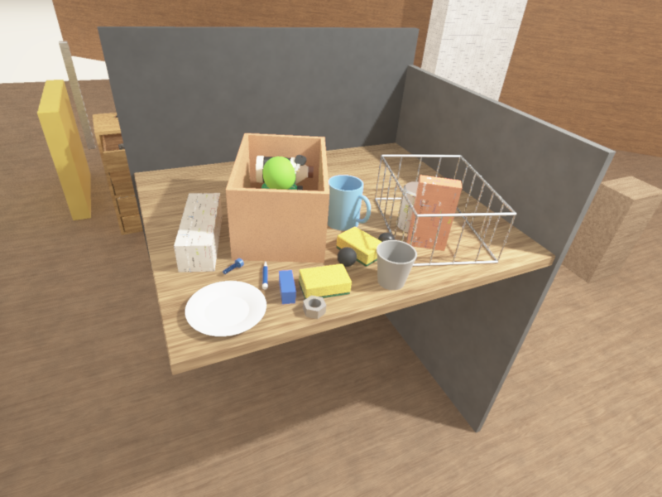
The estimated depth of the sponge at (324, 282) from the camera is 82.2 cm.
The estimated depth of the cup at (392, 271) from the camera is 82.9 cm.
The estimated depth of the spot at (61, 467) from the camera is 125.1 cm.
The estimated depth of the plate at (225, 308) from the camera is 78.6 cm.
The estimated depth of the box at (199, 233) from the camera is 86.9 cm.
